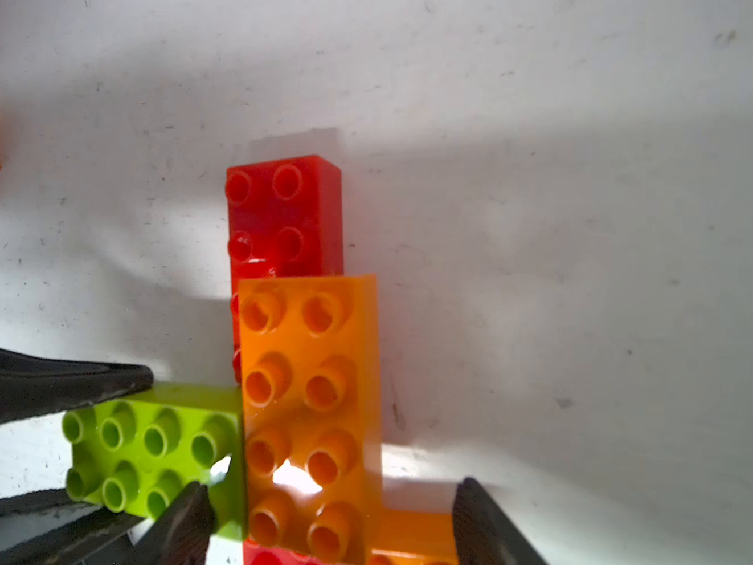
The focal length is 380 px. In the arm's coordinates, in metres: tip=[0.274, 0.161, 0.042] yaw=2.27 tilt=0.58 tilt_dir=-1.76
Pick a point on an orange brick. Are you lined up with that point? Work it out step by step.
Orange brick: pixel (311, 386)
Where the gripper would land: (335, 499)
Offset right in the picture ≈ -0.003 m
Offset up in the picture ≈ 0.027 m
Picture right, in the arm's axes = (cos(yaw), sin(yaw)) = (cos(2.27), sin(2.27)) = (-0.644, 0.765)
Picture up, in the arm's axes = (-sin(yaw), cos(yaw)) = (-0.765, -0.644)
Move = offset right × picture right + offset up × picture up = -0.003 × (-0.644, 0.765) + 0.027 × (-0.765, -0.644) = (-0.019, -0.020) m
New position = tip + move = (0.274, 0.161) + (-0.019, -0.020) = (0.255, 0.141) m
Distance to move = √((-0.019)² + (-0.020)²) = 0.028 m
Lined up (within 0.02 m)? 0.028 ≥ 0.02, so no
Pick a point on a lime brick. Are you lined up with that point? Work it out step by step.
Lime brick: pixel (151, 447)
Where the gripper would land: (335, 499)
Offset right in the picture ≈ -0.050 m
Offset up in the picture ≈ 0.007 m
Picture right, in the arm's axes = (cos(yaw), sin(yaw)) = (cos(2.27), sin(2.27)) = (-0.644, 0.765)
Picture up, in the arm's axes = (-sin(yaw), cos(yaw)) = (-0.765, -0.644)
Move = offset right × picture right + offset up × picture up = -0.050 × (-0.644, 0.765) + 0.007 × (-0.765, -0.644) = (0.027, -0.043) m
New position = tip + move = (0.274, 0.161) + (0.027, -0.043) = (0.301, 0.118) m
Distance to move = √(0.027² + (-0.043)²) = 0.051 m
Lined up (within 0.02 m)? 0.051 ≥ 0.02, so no
